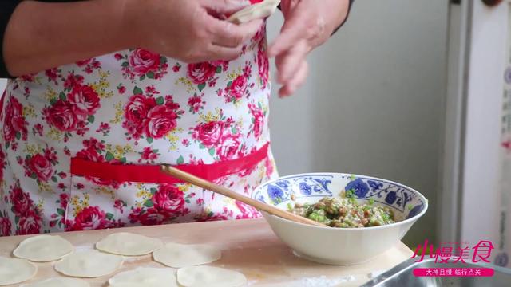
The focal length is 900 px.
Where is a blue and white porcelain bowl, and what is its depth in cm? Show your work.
Position in the image: (341, 237)
Edge pixels: (264, 213), (422, 214)
Size in the image = √((422 − 264)² + (214 − 213)²) = 158 px
True size ≈ 19.9 cm
Depth = focal length × true size / size in the image = 900 × 19.9 / 158 = 113.4 cm
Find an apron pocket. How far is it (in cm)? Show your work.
Position in the image: (124, 202)
Edge pixels: (69, 200), (201, 210)
Size in the image = √((201 − 69)² + (210 − 200)²) = 132 px
True size ≈ 18.2 cm
Depth = focal length × true size / size in the image = 900 × 18.2 / 132 = 124.1 cm
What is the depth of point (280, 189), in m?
1.23
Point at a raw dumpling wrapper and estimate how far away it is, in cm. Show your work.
Position in the image: (186, 254)
Edge pixels: (152, 255), (221, 253)
Size in the image = √((221 − 152)² + (255 − 253)²) = 69 px
True size ≈ 8.8 cm
Depth = focal length × true size / size in the image = 900 × 8.8 / 69 = 114.8 cm
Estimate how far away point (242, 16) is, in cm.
110.5
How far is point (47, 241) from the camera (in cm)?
117.7
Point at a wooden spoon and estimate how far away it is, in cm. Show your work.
Position in the image: (235, 196)
Edge pixels: (161, 167), (324, 225)
Size in the image = √((324 − 161)² + (225 − 167)²) = 173 px
True size ≈ 21.6 cm
Depth = focal length × true size / size in the image = 900 × 21.6 / 173 = 112.4 cm
